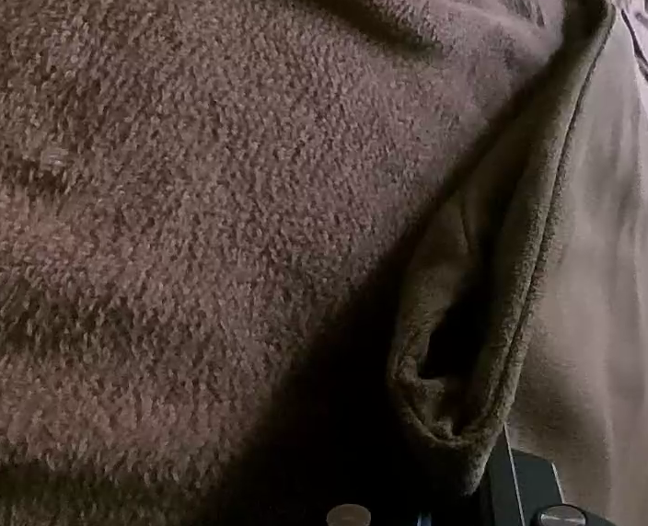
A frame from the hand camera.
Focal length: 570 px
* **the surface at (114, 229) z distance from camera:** 7.8cm.
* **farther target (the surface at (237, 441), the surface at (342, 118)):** The surface at (342, 118).
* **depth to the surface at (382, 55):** 12.9cm.
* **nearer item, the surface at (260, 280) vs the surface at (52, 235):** The surface at (52, 235).
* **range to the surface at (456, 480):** 8.8cm.
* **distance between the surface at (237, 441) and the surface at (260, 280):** 2.8cm.
